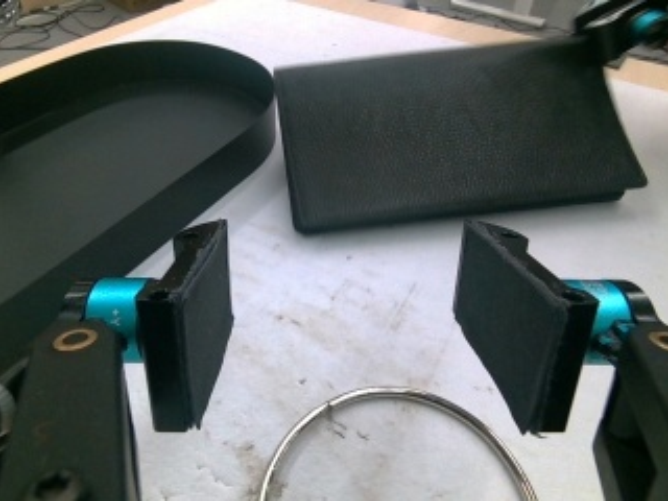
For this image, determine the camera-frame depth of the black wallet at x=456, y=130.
The z-distance from the camera to the black wallet at x=456, y=130 is 23.9 centimetres.
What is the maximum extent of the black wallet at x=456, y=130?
In the real world, the longest dimension of the black wallet at x=456, y=130 is about 18.2 centimetres.
